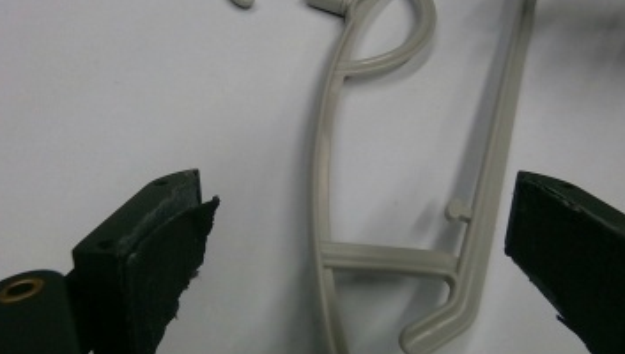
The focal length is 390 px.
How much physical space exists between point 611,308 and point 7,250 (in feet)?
0.63

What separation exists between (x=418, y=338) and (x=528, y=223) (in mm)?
75

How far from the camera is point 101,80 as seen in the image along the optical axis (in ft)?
0.66

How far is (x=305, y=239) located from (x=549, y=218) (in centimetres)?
10.1

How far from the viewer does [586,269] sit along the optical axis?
0.238 ft

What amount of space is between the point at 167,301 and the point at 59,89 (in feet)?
0.55

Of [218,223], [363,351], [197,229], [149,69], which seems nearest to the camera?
[197,229]

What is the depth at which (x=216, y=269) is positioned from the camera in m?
0.15

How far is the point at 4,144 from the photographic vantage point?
0.18 m

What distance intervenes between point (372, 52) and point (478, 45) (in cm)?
7.3

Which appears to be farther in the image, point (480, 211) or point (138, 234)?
point (480, 211)

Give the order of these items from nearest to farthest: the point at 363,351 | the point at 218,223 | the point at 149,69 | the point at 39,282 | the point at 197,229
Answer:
the point at 39,282, the point at 197,229, the point at 363,351, the point at 218,223, the point at 149,69

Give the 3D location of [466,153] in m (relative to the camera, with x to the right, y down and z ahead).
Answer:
(0.080, -0.012, 0.197)

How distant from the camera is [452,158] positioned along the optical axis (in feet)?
0.64

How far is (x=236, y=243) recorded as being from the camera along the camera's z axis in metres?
0.16

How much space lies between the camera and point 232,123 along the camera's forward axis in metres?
0.19

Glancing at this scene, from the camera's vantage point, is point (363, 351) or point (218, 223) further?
point (218, 223)

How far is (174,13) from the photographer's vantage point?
235 millimetres

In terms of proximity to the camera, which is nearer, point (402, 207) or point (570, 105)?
point (402, 207)

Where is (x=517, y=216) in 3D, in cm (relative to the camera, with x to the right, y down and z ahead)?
(5.0, 1.0, 9.2)

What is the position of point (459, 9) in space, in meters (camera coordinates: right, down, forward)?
(0.104, -0.118, 0.264)

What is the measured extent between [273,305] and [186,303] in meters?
0.03

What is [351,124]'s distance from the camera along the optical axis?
0.20 meters
